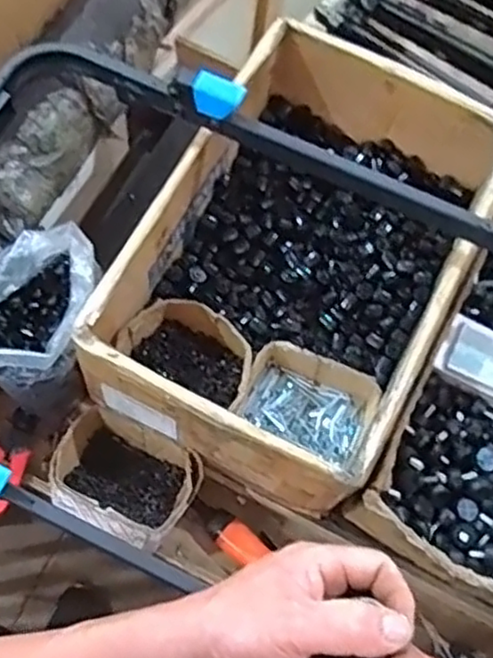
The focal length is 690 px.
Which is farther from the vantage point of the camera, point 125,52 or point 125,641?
point 125,52

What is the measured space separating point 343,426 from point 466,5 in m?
1.32

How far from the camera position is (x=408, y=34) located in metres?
1.84

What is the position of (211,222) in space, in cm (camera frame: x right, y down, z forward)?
(-5.0, -14.1, 97.9)

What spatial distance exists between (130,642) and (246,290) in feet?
2.01

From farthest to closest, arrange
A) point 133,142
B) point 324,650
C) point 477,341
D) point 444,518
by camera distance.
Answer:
1. point 133,142
2. point 477,341
3. point 444,518
4. point 324,650

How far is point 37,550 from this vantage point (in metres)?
1.42

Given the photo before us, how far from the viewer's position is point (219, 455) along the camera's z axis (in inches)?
31.08

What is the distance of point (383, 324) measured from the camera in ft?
2.98

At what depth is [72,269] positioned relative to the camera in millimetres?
811

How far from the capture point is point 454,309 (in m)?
0.83

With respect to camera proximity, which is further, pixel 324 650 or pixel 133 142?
pixel 133 142

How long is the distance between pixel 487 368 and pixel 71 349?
1.637 feet

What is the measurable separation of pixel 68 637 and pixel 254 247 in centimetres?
66.0

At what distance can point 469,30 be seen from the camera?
1.79m

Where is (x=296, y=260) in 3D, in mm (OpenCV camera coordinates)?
(67, -87, 969)

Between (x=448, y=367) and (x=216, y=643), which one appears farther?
(x=448, y=367)

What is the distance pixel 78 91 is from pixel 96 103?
0.092 feet

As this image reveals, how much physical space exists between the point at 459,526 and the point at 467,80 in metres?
1.35

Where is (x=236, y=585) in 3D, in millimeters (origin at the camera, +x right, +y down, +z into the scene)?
(-6, 158, 403)

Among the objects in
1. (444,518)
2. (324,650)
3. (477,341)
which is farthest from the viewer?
(477,341)

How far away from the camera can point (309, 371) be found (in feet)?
2.84

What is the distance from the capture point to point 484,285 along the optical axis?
913 millimetres
